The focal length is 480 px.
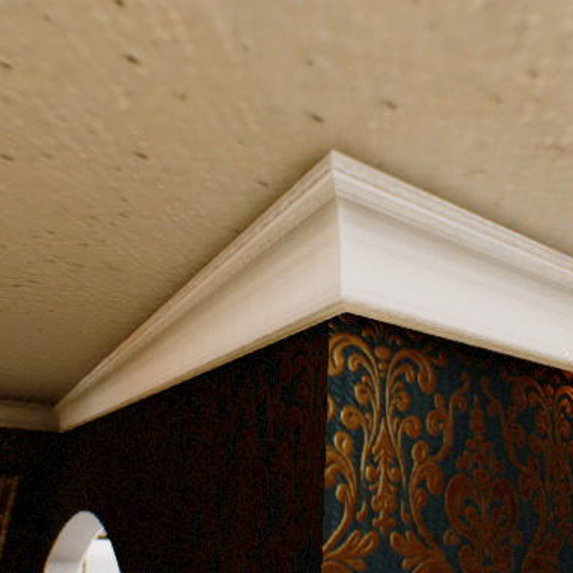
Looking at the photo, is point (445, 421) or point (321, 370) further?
point (445, 421)

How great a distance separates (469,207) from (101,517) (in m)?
2.10

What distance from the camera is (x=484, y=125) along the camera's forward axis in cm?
72

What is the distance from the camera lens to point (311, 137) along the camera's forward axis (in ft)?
2.51

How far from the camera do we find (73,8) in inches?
22.9

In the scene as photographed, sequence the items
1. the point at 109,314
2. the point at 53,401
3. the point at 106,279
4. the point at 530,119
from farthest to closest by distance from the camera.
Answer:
the point at 53,401
the point at 109,314
the point at 106,279
the point at 530,119

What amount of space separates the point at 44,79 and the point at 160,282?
730 millimetres

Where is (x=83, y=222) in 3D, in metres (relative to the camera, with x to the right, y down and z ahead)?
(-0.44, -0.14, 1.06)

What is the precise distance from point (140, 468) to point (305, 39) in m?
1.64

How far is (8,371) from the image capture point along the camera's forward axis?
278cm

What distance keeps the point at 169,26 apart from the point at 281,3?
14 cm

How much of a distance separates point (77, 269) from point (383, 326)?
2.76 ft

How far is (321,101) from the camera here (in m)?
0.69

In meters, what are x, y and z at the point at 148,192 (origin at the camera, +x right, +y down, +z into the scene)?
(-0.26, -0.18, 0.94)

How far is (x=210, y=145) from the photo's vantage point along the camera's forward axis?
2.61 ft

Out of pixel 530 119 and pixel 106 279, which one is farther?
pixel 106 279

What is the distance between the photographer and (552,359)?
1074 millimetres

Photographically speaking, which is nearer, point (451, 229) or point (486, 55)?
point (486, 55)

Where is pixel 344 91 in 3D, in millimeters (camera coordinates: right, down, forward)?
(79, -265, 674)

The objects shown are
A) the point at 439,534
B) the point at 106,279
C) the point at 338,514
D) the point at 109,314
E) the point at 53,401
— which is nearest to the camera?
the point at 338,514

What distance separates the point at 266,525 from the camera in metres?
0.92

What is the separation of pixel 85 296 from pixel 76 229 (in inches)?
18.2

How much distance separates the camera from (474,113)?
70cm
